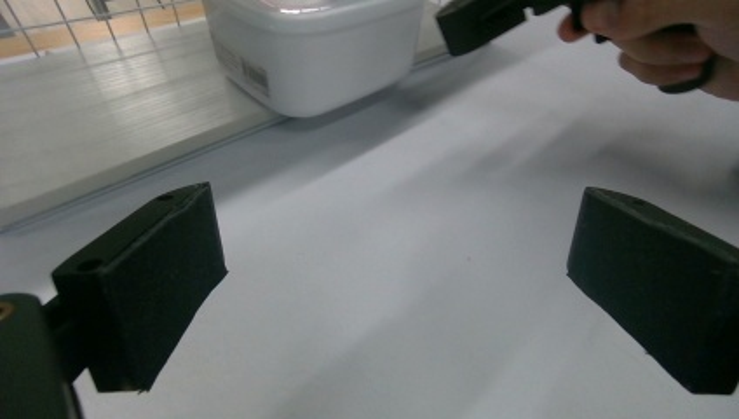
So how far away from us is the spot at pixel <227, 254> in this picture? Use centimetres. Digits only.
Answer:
18.1
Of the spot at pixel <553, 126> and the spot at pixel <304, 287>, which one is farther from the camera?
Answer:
spot at pixel <553, 126>
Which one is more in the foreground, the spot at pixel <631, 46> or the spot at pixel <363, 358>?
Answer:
spot at pixel <363, 358>
